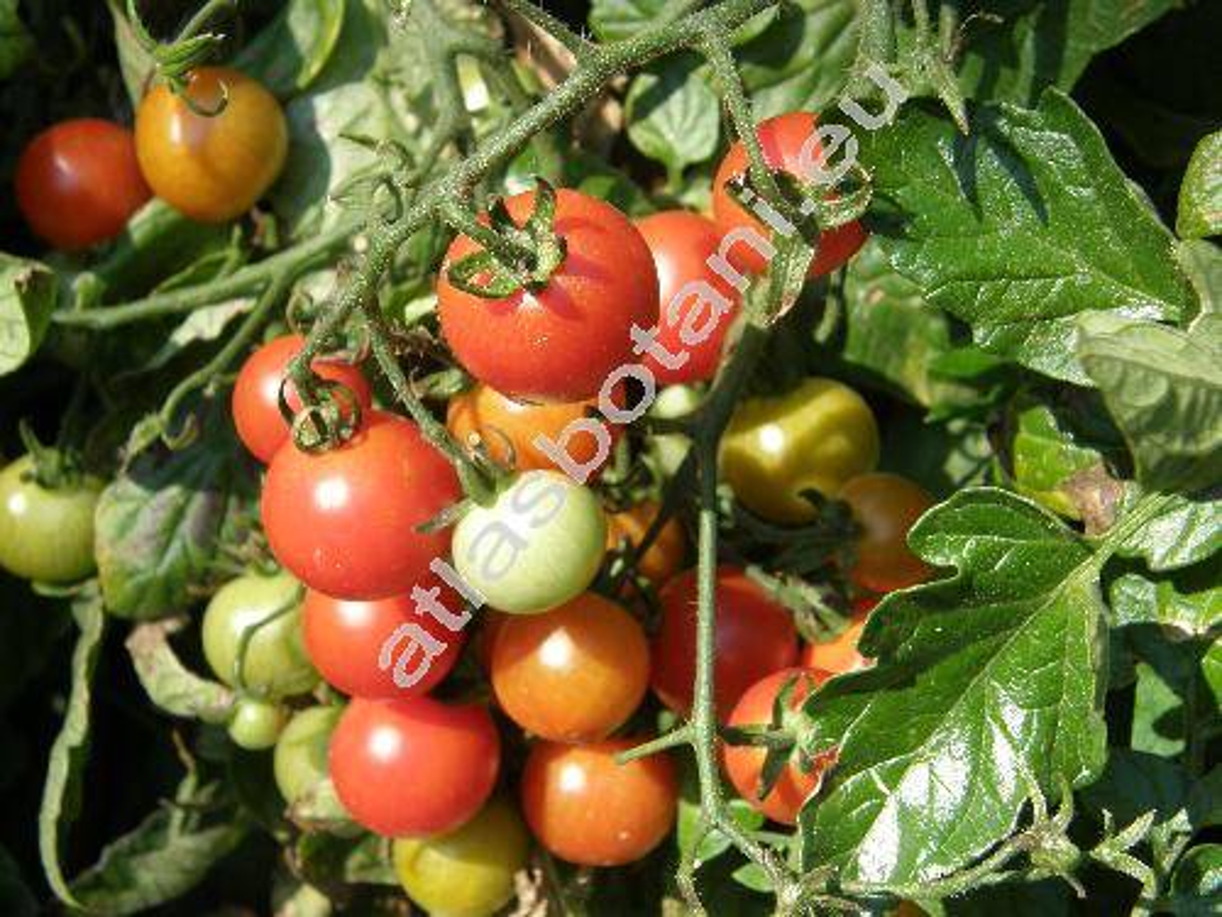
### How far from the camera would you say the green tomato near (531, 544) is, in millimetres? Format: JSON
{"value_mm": 346}

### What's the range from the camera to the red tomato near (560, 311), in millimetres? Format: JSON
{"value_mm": 324}

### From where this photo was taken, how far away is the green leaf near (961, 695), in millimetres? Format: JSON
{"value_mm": 349}

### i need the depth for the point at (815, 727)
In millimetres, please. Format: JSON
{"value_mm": 350}

